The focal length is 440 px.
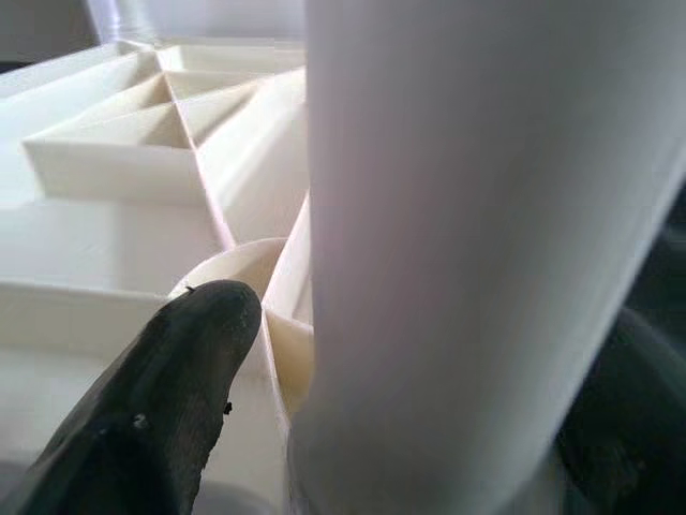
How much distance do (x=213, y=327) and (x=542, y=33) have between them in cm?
6.5

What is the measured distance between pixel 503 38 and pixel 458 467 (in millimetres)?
55

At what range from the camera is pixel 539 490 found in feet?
0.209

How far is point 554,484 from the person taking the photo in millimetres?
65

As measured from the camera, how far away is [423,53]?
48mm

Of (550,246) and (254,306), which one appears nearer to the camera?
(550,246)

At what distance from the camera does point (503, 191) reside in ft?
0.170

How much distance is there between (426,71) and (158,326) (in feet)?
0.188

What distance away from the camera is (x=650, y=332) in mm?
63

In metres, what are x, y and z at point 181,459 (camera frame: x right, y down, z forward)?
(-0.024, 0.031, 0.063)

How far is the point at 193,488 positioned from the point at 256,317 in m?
0.037

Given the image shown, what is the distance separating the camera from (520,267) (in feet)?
0.179

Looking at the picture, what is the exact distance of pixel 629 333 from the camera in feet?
0.207

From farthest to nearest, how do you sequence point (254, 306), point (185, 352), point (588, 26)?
point (254, 306) > point (185, 352) > point (588, 26)

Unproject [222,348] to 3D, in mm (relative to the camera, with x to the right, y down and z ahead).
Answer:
(-22, 17, 78)

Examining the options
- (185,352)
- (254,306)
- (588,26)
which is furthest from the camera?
(254,306)

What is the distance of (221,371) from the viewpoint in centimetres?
7.6

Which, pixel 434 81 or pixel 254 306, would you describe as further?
pixel 254 306

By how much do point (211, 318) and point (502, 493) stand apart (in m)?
0.054

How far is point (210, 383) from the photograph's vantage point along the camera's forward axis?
7.2 cm

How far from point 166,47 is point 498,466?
0.472 m

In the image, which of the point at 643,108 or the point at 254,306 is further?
the point at 254,306

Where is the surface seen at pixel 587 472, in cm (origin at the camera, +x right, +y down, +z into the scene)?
(3.6, 3.3, 6.4)
